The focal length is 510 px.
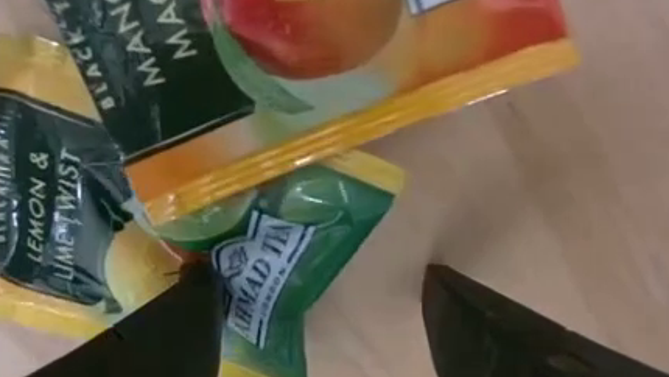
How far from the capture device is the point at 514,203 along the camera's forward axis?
10.4 centimetres

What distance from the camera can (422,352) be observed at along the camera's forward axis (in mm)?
119

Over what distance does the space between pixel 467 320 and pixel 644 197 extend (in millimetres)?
48

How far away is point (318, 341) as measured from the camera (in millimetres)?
116

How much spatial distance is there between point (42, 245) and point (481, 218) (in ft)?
0.288

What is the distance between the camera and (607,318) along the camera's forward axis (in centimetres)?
11.8

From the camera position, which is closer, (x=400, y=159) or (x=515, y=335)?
(x=515, y=335)

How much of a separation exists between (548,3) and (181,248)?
0.243 feet

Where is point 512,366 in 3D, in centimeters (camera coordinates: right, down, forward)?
(2.5, 2.6, 7.5)

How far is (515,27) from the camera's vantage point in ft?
0.279

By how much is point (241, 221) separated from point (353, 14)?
0.131ft

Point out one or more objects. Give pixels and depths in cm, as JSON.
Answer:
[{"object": "orange mango sachet", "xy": [330, 36], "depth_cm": 8.2}, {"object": "yellow lemon-and-lime sachet", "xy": [42, 225], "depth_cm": 9.1}, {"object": "green-and-yellow sachet", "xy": [283, 274], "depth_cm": 9.3}]

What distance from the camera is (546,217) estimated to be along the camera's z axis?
0.348ft

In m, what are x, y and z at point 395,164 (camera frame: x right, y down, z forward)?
(0.011, -0.005, 0.098)

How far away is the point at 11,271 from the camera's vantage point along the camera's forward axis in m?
0.095

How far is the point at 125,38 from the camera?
0.080m
